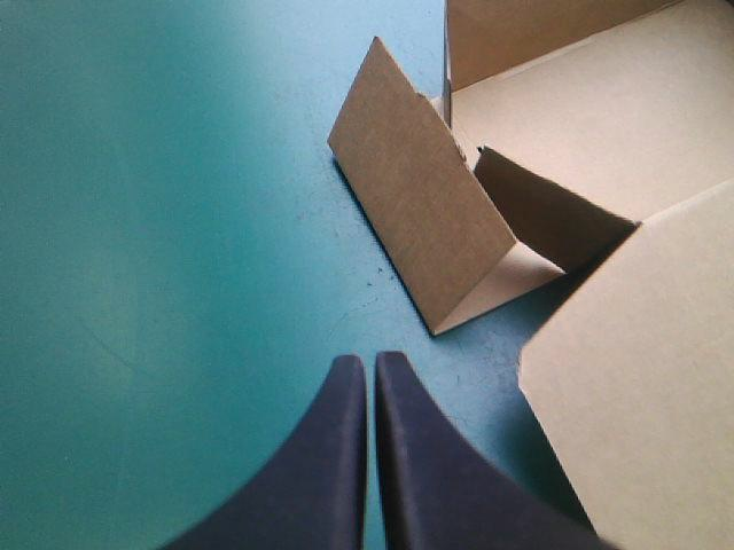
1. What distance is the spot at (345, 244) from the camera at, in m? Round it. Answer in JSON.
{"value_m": 0.41}
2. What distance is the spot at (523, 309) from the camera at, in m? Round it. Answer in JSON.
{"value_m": 0.37}
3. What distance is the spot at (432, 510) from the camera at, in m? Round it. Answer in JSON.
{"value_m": 0.06}
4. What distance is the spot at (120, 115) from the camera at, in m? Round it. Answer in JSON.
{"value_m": 0.48}
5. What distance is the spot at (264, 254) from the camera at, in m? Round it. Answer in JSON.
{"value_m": 0.41}
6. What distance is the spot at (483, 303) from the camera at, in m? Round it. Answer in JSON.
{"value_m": 0.37}
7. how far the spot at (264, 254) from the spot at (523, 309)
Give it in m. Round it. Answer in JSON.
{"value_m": 0.18}
